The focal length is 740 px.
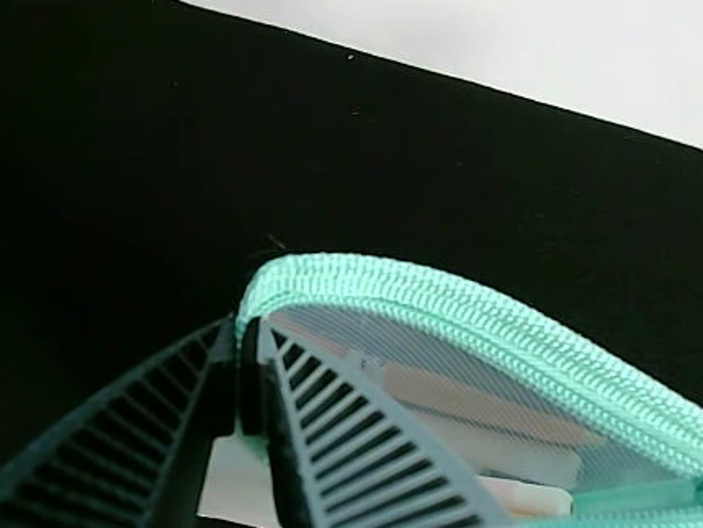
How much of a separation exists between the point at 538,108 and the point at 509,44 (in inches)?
1.11

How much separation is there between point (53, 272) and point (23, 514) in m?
0.182

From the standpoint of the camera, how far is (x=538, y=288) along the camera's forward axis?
28.5 centimetres

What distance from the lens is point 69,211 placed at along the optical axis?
10.09 inches

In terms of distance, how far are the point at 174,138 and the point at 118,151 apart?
2.0cm

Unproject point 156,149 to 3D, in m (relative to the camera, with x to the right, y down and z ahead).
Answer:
(-0.071, -0.042, 0.264)

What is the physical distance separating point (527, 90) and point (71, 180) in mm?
178

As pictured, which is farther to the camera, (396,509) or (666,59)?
(666,59)

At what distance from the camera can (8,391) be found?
246mm

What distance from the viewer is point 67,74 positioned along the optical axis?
0.262m

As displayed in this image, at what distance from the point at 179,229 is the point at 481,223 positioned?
11.4 centimetres

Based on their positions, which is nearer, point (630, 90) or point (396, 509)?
point (396, 509)

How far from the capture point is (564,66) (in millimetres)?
300

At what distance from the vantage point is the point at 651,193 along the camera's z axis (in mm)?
298

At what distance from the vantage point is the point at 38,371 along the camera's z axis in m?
0.248

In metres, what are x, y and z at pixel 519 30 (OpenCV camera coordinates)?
(0.067, -0.094, 0.299)

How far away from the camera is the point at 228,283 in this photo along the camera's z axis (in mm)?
263

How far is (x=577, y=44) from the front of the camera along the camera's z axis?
0.302m

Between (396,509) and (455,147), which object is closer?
(396,509)

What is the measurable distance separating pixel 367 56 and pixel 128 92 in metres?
0.093

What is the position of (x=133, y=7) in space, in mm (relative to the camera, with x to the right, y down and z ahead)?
(-83, -98, 274)
